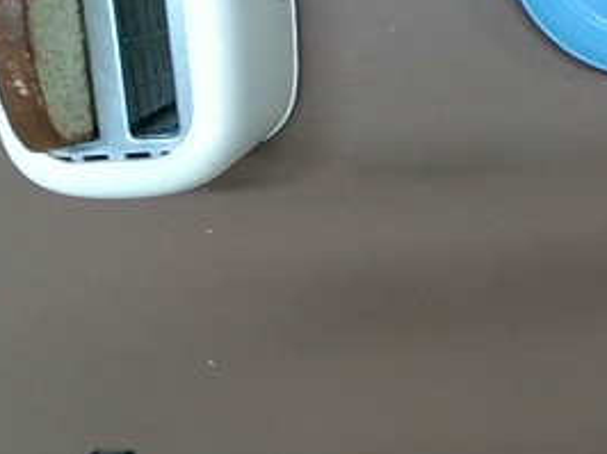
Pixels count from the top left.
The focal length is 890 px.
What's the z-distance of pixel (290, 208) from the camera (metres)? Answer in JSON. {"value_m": 0.63}
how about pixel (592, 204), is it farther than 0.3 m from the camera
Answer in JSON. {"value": true}
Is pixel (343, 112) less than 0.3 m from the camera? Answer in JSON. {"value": false}
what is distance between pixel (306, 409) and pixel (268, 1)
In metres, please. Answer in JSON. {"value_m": 0.31}
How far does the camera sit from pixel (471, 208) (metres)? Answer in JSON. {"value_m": 0.61}
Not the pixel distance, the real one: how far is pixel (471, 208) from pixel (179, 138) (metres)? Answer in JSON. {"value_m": 0.23}
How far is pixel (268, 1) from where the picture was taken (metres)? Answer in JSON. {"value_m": 0.50}
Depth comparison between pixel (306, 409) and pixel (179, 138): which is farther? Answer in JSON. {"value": "pixel (306, 409)"}
